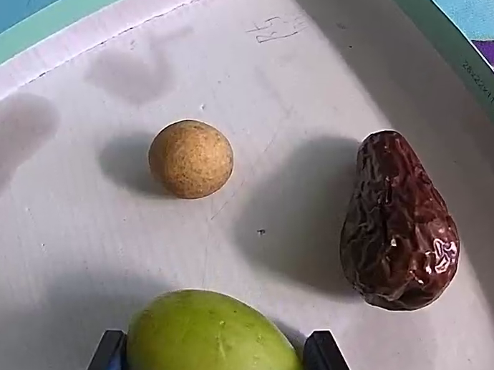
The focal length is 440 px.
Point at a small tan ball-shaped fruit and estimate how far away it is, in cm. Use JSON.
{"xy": [189, 155], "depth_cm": 13.0}
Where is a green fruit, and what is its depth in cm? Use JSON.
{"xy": [209, 362], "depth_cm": 9.5}
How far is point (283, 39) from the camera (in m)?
0.165
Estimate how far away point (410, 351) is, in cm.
12.0
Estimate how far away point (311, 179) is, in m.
0.144
